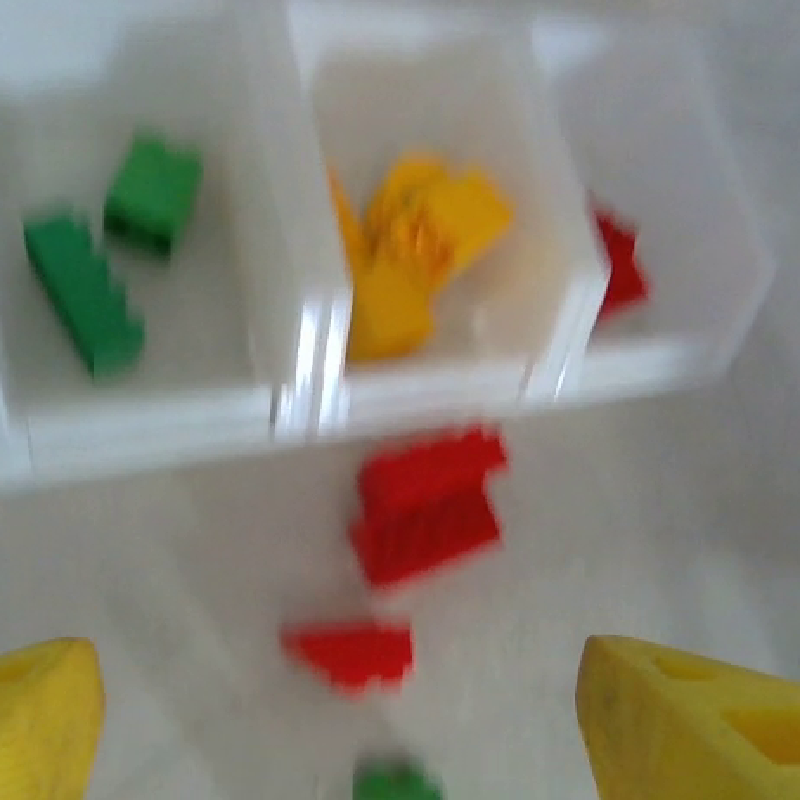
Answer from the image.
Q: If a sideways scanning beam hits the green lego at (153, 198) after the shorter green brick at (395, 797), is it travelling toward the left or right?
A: left
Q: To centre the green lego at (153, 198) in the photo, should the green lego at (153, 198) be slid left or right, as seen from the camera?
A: right
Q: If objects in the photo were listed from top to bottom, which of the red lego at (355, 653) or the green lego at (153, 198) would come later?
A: the red lego
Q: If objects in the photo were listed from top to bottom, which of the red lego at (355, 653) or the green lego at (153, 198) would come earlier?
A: the green lego
